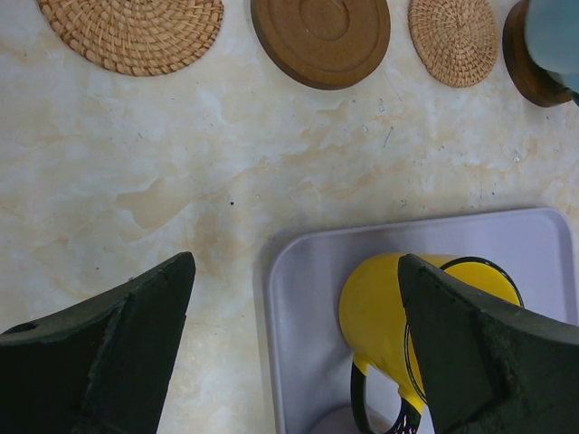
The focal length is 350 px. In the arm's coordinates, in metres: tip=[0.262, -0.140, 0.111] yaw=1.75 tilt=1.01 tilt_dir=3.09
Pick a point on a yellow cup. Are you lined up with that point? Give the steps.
Yellow cup: at (373, 306)
Spot straight below the gripper: (249, 258)
Error right in the image ≈ 0.069 m
Error up in the image ≈ -0.029 m
Image right, in the arm's axes = (cos(yaw), sin(yaw)) = (cos(1.75), sin(1.75)) = (-0.178, 0.984)
Image up, in the arm's axes = (-sin(yaw), cos(yaw)) = (-0.984, -0.178)
Move = error right · image right + error up · image up = 0.069 · (-0.178, 0.984) + (-0.029) · (-0.984, -0.178) = (0.016, 0.073) m
New position = tip + move = (0.262, -0.140) + (0.016, 0.073) = (0.278, -0.067) m
Length of the move = √(0.016² + 0.073²) = 0.075 m
Lined up (within 0.02 m)? 0.075 ≥ 0.02, so no
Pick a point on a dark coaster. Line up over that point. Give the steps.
Dark coaster: at (517, 63)
Spot straight below the gripper: (249, 258)
Error right in the image ≈ 0.247 m
Error up in the image ≈ 0.179 m
Image right, in the arm's axes = (cos(yaw), sin(yaw)) = (cos(1.75), sin(1.75)) = (-0.178, 0.984)
Image up, in the arm's axes = (-sin(yaw), cos(yaw)) = (-0.984, -0.178)
Move = error right · image right + error up · image up = 0.247 · (-0.178, 0.984) + 0.179 · (-0.984, -0.178) = (-0.220, 0.211) m
New position = tip + move = (0.262, -0.140) + (-0.220, 0.211) = (0.042, 0.071) m
Length of the move = √((-0.220)² + 0.211²) = 0.305 m
Lined up before the move (within 0.02 m)? 0.305 ≥ 0.02, so no
